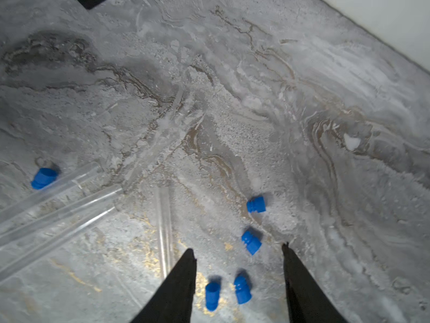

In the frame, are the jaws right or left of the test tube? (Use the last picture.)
right
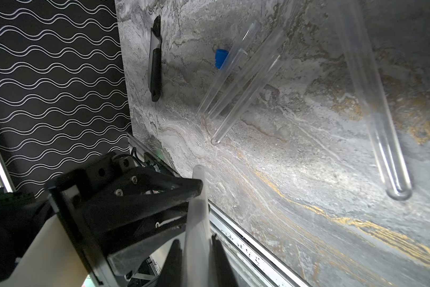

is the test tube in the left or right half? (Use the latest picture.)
right
